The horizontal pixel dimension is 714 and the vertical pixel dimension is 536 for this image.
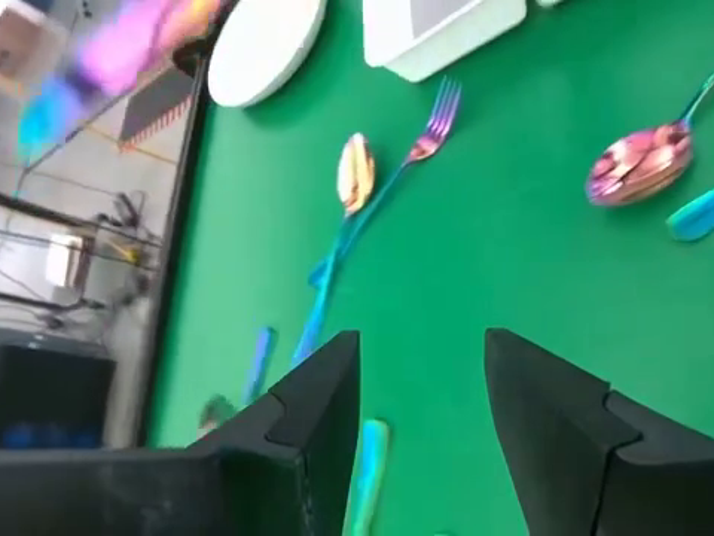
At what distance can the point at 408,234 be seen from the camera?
0.379 meters

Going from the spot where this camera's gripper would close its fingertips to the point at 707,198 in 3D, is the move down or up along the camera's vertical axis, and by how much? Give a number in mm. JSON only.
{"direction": "up", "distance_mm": 58}

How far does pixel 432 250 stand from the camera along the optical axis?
1.180ft

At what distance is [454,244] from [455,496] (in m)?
0.168

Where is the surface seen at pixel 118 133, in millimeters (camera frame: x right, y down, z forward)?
(-1738, -983, 3591)

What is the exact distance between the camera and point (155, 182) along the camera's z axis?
2947mm

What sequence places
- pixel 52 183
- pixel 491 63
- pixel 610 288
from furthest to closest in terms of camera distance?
pixel 52 183 > pixel 491 63 > pixel 610 288

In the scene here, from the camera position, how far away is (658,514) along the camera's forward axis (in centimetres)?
4.9

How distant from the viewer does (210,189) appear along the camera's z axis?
0.604 meters

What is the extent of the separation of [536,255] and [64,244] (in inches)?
124.68

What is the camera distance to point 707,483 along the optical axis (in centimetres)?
4.2

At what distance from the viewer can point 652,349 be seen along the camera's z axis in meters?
0.248

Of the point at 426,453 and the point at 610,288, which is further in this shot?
the point at 426,453

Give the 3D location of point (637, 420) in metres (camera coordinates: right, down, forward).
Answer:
(0.038, 0.021, 0.064)

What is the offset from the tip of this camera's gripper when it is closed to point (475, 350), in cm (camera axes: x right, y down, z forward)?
(6.3, 3.4, 20.5)

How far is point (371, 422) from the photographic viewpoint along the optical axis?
1.143ft

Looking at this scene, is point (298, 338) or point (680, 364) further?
point (298, 338)

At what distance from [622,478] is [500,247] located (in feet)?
0.914

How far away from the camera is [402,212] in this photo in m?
0.389

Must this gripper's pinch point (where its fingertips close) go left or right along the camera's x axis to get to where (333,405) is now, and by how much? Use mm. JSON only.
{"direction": "left", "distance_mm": 19}

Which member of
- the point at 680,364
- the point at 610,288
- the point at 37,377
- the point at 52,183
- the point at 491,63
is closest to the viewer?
the point at 680,364

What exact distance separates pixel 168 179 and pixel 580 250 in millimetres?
2889

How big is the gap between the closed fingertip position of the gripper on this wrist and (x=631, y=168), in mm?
217

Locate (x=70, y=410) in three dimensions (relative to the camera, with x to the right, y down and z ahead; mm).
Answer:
(-1376, 685, 2359)

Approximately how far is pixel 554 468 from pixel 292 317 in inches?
14.90

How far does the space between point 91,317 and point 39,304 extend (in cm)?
30.2
